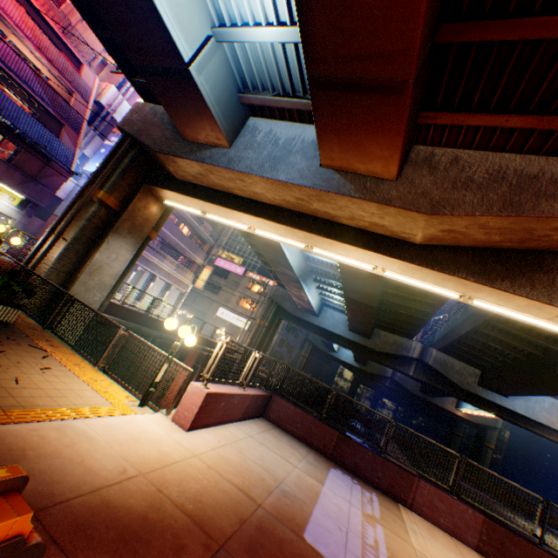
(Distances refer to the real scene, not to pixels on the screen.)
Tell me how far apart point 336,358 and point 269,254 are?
40836 millimetres

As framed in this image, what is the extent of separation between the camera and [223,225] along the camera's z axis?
38.6m

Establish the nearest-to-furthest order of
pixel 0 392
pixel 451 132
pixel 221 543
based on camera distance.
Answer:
pixel 221 543, pixel 0 392, pixel 451 132

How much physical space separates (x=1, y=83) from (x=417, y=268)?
2707 cm

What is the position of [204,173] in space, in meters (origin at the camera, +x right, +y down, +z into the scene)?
(-2.66, -3.78, 9.96)

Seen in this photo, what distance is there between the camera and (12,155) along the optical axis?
18.5 metres

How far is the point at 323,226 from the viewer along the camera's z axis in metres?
8.90

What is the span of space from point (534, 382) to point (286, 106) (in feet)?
66.3

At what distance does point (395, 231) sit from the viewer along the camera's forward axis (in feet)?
25.6

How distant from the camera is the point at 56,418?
429 cm

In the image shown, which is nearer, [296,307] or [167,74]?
[167,74]

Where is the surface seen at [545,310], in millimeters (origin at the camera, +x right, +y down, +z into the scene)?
(6500, 777, 6809)

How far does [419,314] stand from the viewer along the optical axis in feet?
65.0

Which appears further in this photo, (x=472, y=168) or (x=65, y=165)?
(x=65, y=165)

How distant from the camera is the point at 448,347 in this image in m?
23.1

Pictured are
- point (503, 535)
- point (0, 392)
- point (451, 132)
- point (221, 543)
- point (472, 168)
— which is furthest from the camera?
point (503, 535)

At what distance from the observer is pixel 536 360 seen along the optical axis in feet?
52.4

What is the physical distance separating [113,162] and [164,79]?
4.87 metres

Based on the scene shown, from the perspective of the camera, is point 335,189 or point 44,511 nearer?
point 44,511

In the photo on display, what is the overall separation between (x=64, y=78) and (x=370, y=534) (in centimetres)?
3180

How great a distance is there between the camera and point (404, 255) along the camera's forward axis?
7.86 m

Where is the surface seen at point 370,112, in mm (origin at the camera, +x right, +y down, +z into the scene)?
(1942, -3507, 5891)

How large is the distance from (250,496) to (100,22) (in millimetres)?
14486
